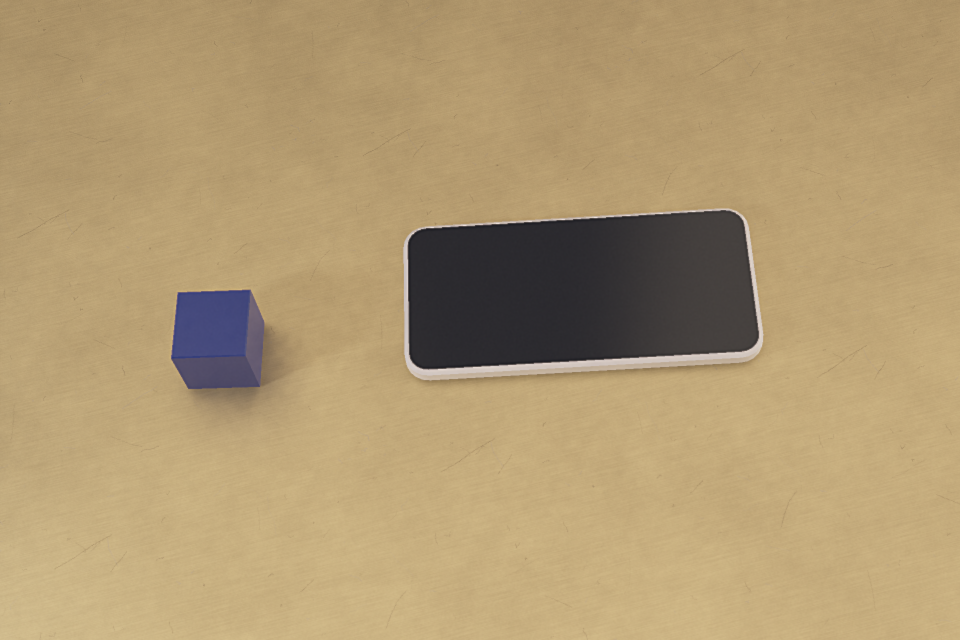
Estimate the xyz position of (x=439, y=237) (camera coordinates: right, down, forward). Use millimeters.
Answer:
(-18, -37, 667)

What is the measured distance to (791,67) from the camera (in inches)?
27.86

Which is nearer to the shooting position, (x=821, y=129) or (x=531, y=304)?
(x=531, y=304)

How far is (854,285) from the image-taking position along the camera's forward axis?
65.2cm

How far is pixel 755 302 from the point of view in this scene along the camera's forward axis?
0.64 meters

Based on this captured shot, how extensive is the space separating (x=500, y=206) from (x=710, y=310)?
0.11 metres

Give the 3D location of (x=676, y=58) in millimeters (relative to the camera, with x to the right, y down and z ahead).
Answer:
(95, -126, 714)

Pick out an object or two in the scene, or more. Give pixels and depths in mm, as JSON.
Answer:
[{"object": "block", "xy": [218, 339], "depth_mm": 624}]

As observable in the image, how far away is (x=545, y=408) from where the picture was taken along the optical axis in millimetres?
634

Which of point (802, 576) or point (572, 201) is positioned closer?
point (802, 576)

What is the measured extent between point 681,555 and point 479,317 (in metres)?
0.14

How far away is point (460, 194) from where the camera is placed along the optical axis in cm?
68.7

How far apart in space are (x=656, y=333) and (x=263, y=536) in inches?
7.40

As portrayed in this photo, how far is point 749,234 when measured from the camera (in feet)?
2.16

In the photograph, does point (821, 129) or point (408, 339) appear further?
point (821, 129)

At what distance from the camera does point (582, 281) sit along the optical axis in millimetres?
652

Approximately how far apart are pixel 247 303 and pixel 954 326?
30.5cm

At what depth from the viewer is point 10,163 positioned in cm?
71.1
